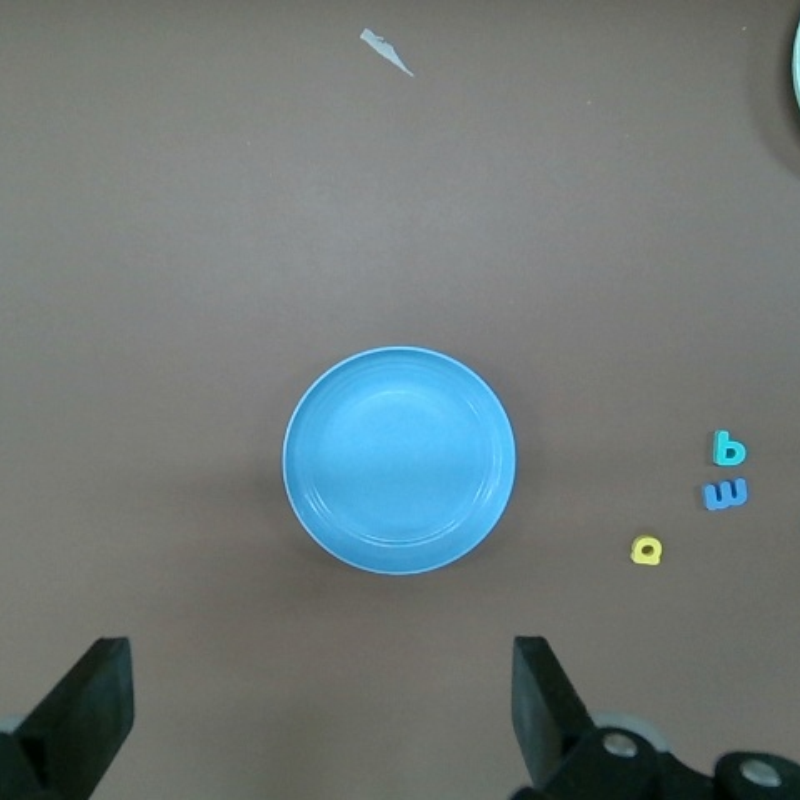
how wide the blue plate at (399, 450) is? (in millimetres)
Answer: 195 millimetres
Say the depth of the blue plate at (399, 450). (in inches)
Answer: 22.3 inches
